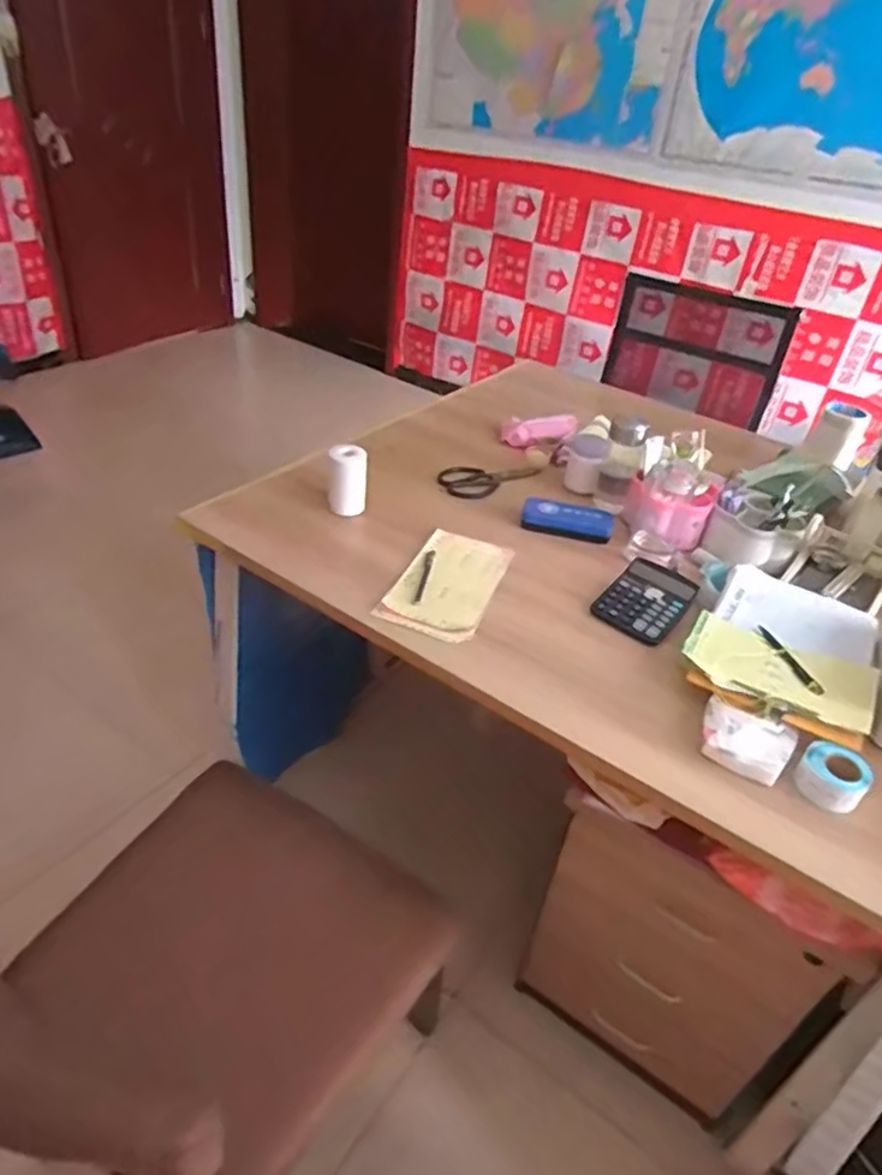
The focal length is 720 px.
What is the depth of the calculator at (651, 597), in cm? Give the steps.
Edge pixels: (611, 582), (677, 625)
Real size across the line of sight ≈ 12.3 cm
Apparent size = sqrt((677 - 611)^2 + (625 - 582)^2) = 79 px
Depth = focal length * real size / apparent size = 720 * 12.3 / 79 = 112.1 cm
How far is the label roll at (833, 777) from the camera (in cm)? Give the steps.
Edge pixels: (799, 758), (866, 796)
Real size across the line of sight ≈ 9.1 cm
Apparent size = sqrt((866 - 799)^2 + (796 - 758)^2) = 77 px
Depth = focal length * real size / apparent size = 720 * 9.1 / 77 = 85.1 cm
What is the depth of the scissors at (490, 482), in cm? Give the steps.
Edge pixels: (437, 475), (537, 475)
Real size across the line of sight ≈ 19.8 cm
Apparent size = 537 - 437 = 100 px
Depth = focal length * real size / apparent size = 720 * 19.8 / 100 = 142.6 cm
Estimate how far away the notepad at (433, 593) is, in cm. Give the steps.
Edge pixels: (467, 536), (417, 631)
Real size across the line of sight ≈ 16.9 cm
Apparent size = sqrt((467 - 417)^2 + (631 - 536)^2) = 107 px
Depth = focal length * real size / apparent size = 720 * 16.9 / 107 = 113.7 cm
